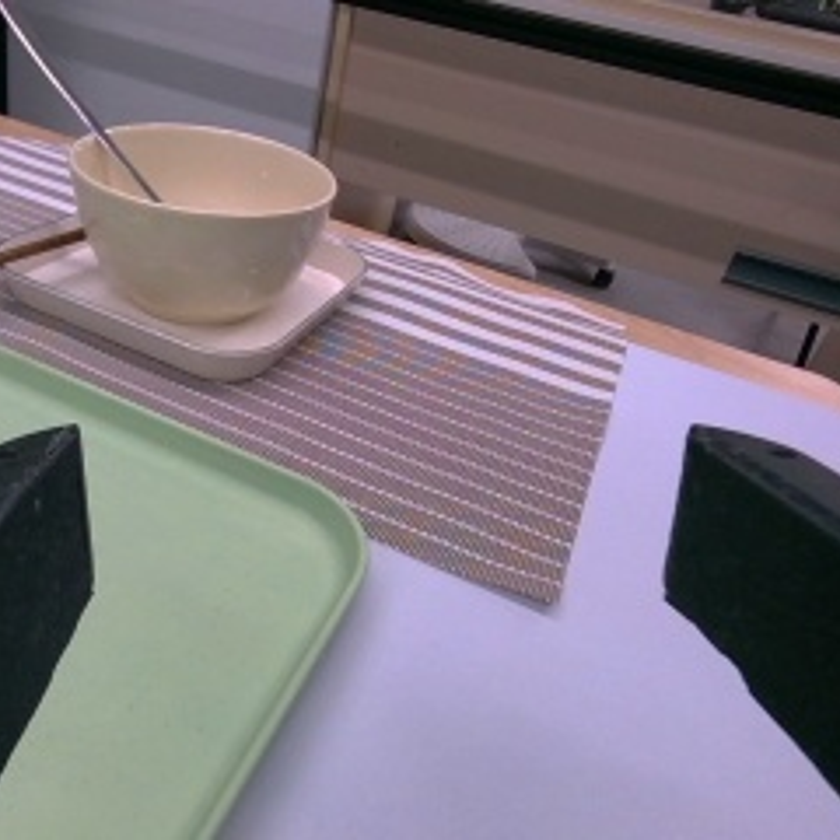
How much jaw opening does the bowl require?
About 0.102 meters.
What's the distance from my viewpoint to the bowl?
About 0.313 meters.
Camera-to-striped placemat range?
About 0.340 meters.
